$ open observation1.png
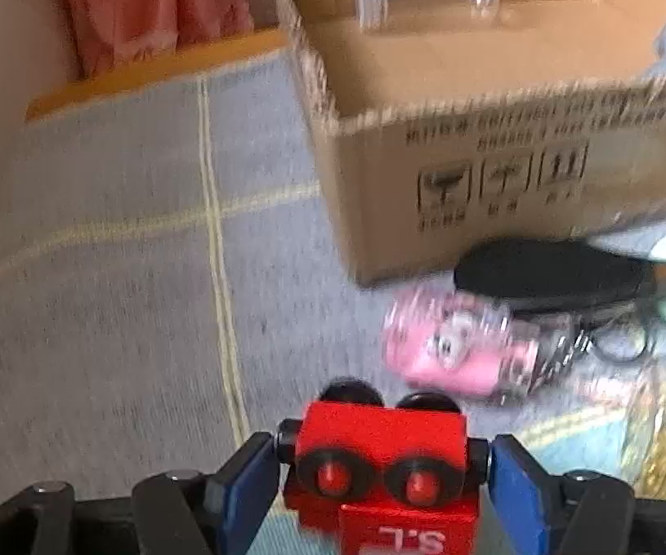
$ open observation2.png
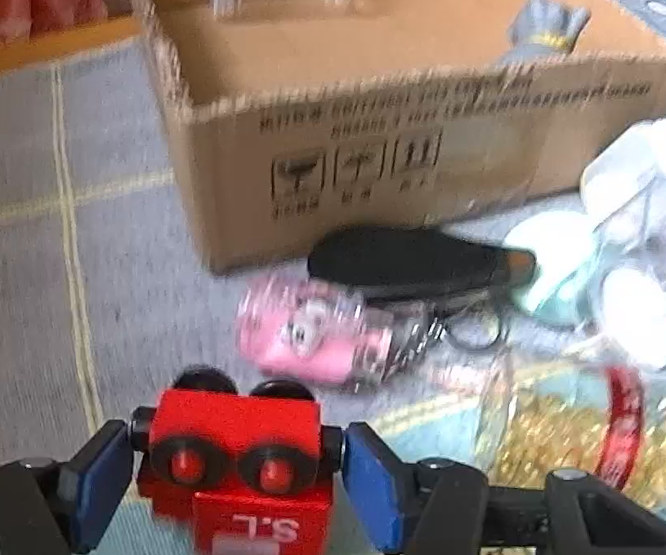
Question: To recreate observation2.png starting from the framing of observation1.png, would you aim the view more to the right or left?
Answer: right

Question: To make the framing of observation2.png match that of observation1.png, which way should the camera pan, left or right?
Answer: left

